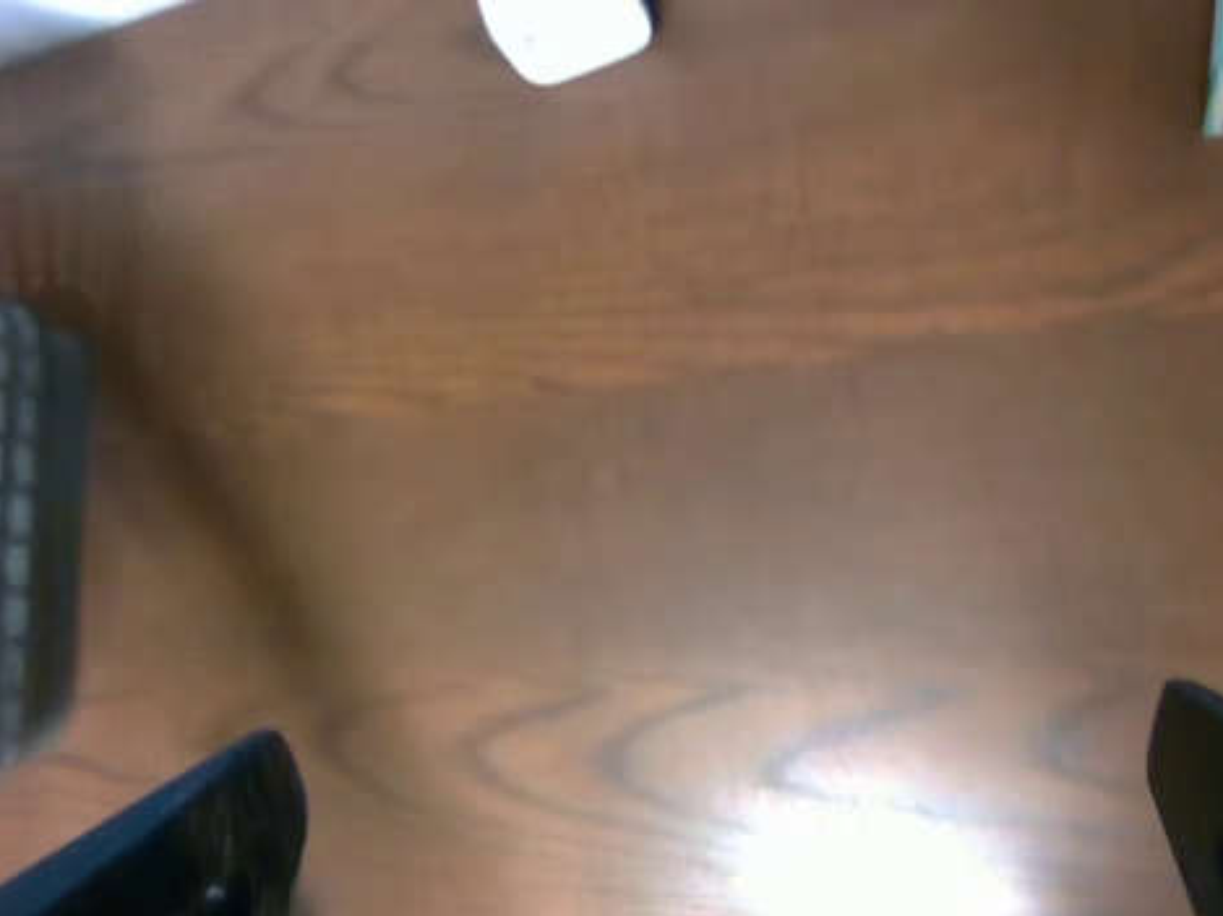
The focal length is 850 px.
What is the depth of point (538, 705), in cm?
51.5
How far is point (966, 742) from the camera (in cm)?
43.2
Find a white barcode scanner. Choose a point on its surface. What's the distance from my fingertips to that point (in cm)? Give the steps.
Where the fingertips would meet: at (697, 777), depth ≈ 9.5 cm
White barcode scanner: at (582, 43), depth ≈ 49.2 cm
Ahead = object depth - fingertip depth = 49.2 - 9.5 = 39.7 cm
Right of the fingertips ≈ -6.8 cm
Down from the fingertips ≈ -28.2 cm
Distance = √(ahead² + right² + down²) = √(39.7² + (-6.8)² + (-28.2)²) = 49.2 cm
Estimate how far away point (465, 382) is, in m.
0.549
